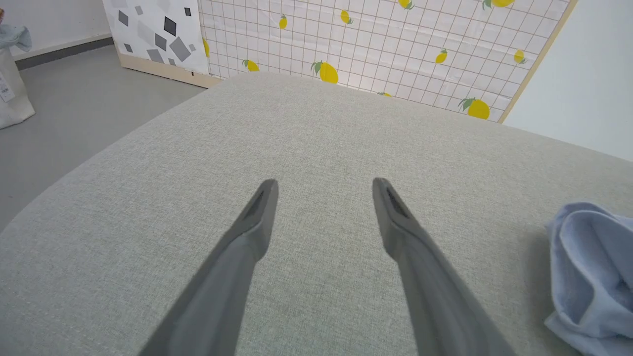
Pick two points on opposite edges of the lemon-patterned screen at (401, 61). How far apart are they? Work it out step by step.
Real span ≈ 126.8 cm
Opposite edges: (208, 61), (538, 61)
Apparent span = 538 − 208 = 330 px
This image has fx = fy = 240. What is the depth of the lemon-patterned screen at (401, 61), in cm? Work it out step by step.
Depth = focal length × real span ÷ apparent span = 240 × 126.8 ÷ 330 = 92.2 cm
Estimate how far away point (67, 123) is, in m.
0.90
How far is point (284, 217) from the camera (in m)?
0.22
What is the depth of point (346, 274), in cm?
18.8
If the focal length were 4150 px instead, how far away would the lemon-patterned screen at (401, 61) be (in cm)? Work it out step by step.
Depth = focal length × real span ÷ apparent span = 4150 × 126.8 ÷ 330 = 1594.6 cm
